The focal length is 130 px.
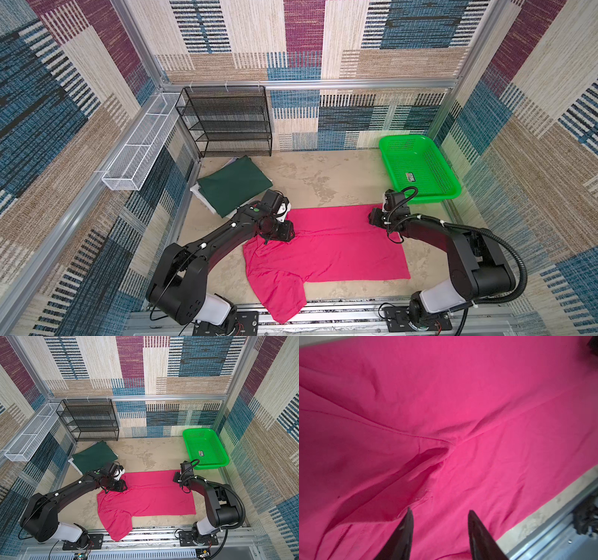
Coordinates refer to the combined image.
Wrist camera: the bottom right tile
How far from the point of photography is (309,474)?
0.109 m

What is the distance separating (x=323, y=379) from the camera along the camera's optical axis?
10.1 cm

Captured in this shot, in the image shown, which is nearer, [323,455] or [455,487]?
[323,455]

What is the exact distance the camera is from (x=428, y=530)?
0.558 ft

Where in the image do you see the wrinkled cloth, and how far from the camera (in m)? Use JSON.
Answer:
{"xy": [481, 403], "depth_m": 0.169}

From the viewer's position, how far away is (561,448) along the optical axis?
262 millimetres

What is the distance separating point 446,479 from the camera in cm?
16.8

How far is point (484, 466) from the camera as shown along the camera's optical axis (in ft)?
0.622

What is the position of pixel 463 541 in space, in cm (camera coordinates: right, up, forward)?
(2.3, -13.4, 19.7)

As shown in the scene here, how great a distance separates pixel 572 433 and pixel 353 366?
374 mm

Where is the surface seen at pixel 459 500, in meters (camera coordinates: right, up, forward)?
(0.014, -0.070, 0.182)

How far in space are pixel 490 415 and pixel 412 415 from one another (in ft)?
0.353

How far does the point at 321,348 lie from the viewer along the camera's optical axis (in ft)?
0.322

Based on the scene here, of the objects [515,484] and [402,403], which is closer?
[402,403]

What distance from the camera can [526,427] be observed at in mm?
213

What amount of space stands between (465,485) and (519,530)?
0.524ft
